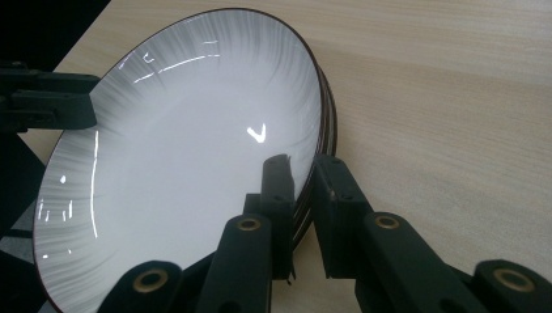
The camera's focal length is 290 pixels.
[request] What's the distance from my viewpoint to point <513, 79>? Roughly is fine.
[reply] 14 cm.
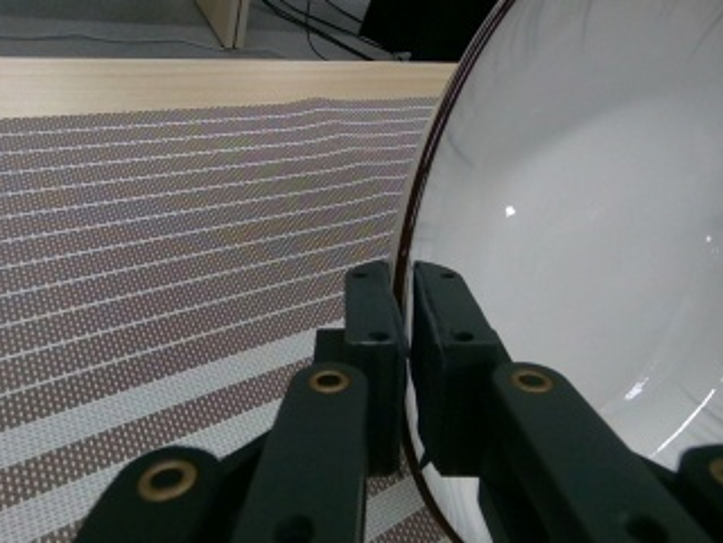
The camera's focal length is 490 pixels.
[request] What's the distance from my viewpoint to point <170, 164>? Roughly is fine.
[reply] 24 cm.
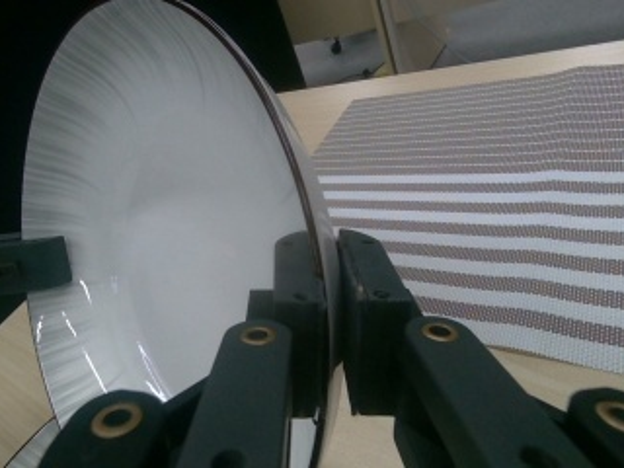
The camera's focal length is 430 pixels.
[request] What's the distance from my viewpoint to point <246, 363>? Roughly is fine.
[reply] 6 cm.
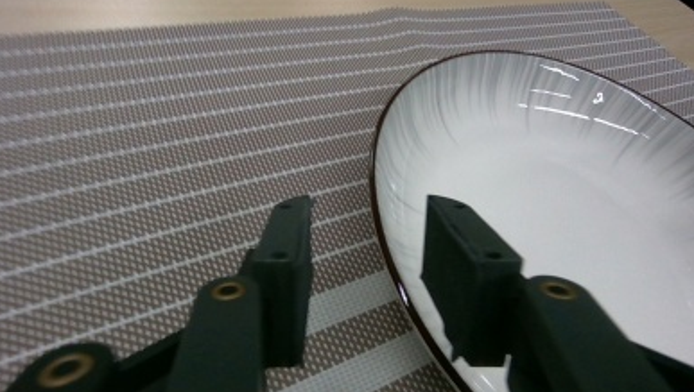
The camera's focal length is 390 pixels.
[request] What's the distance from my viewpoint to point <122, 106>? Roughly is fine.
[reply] 16 cm.
